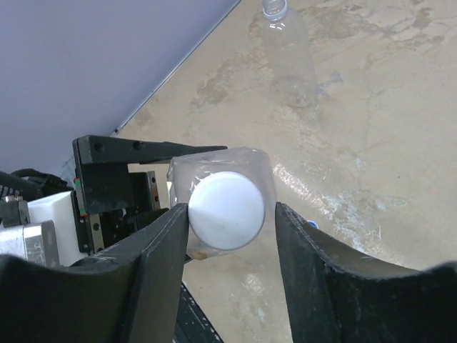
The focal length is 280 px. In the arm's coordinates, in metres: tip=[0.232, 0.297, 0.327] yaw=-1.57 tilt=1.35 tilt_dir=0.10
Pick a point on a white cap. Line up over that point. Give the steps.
White cap: pixel (227, 211)
Going straight down, the gripper lands at: (231, 209)
Error right in the picture ~ 0.004 m
Error up in the picture ~ -0.005 m
Picture right, in the arm's axes = (cos(yaw), sin(yaw)) = (cos(-1.57), sin(-1.57)) = (0.001, -1.000)
Picture up, in the arm's axes = (-sin(yaw), cos(yaw)) = (1.000, 0.001)
Move = error right * picture right + error up * picture up = 0.004 * (0.001, -1.000) + (-0.005) * (1.000, 0.001) = (-0.005, -0.004) m
New position = tip + move = (0.232, 0.297) + (-0.005, -0.004) = (0.227, 0.293) m
Distance to move = sqrt((-0.005)**2 + (-0.004)**2) = 0.006 m
Lined up to begin with (within 0.02 m)? 0.006 < 0.02, so yes
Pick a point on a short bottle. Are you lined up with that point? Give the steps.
Short bottle: pixel (289, 57)
Going straight down, the gripper lands at: (231, 209)
Error right in the picture ~ 0.014 m
Error up in the picture ~ 0.287 m
Picture right, in the arm's axes = (cos(yaw), sin(yaw)) = (cos(-1.57), sin(-1.57)) = (0.001, -1.000)
Picture up, in the arm's axes = (-sin(yaw), cos(yaw)) = (1.000, 0.001)
Move = error right * picture right + error up * picture up = 0.014 * (0.001, -1.000) + 0.287 * (1.000, 0.001) = (0.287, -0.014) m
New position = tip + move = (0.232, 0.297) + (0.287, -0.014) = (0.519, 0.283) m
Distance to move = sqrt(0.287**2 + (-0.014)**2) = 0.287 m
Lined up (within 0.02 m)? 0.287 >= 0.02, so no
